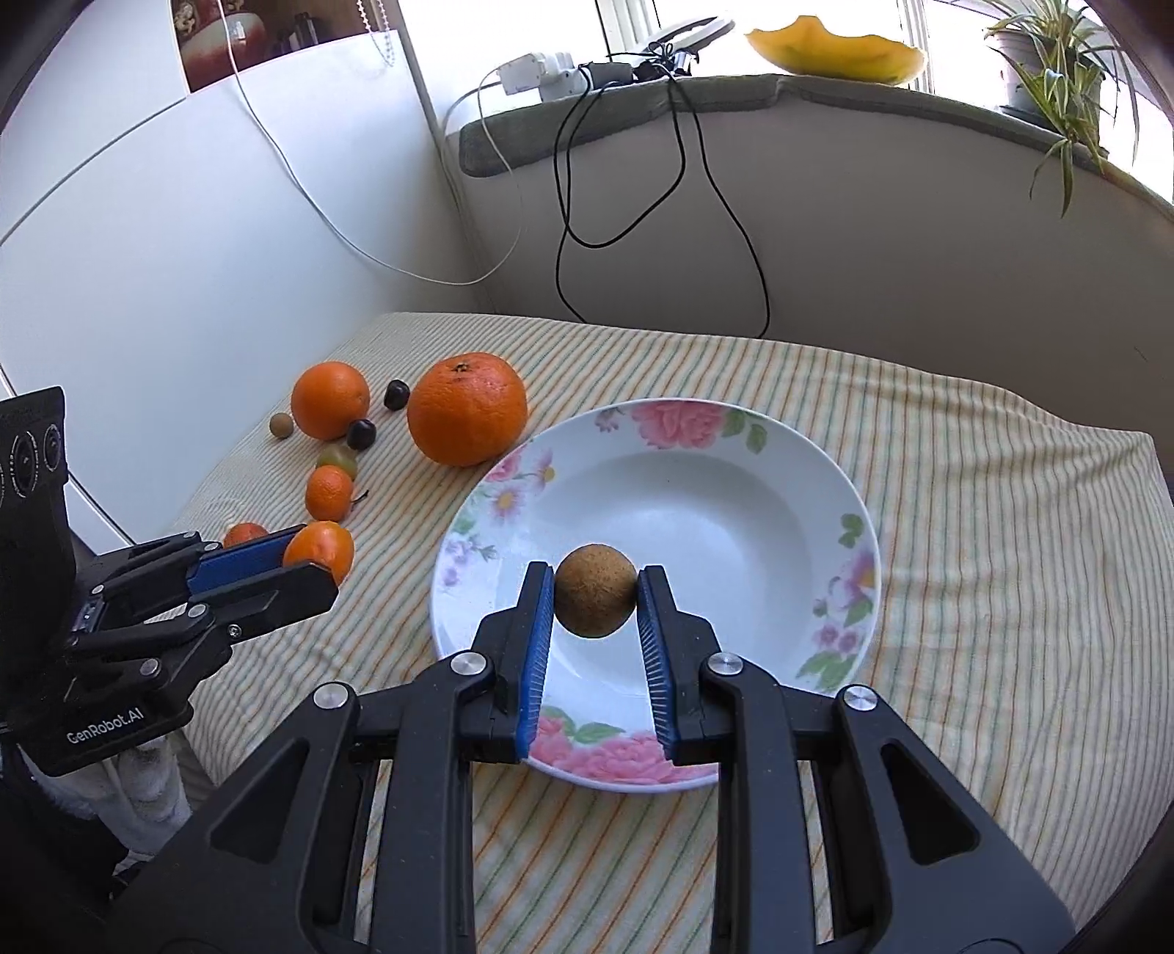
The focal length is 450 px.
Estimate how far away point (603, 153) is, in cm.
40.8
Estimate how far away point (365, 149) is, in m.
0.419
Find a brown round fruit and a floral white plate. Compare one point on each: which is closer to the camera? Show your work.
Brown round fruit: at (596, 577), depth ≈ 11.8 cm
Floral white plate: at (760, 531), depth ≈ 18.6 cm
Comparison: 11.8 < 18.6
Closer to the camera: brown round fruit
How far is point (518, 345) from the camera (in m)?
0.359
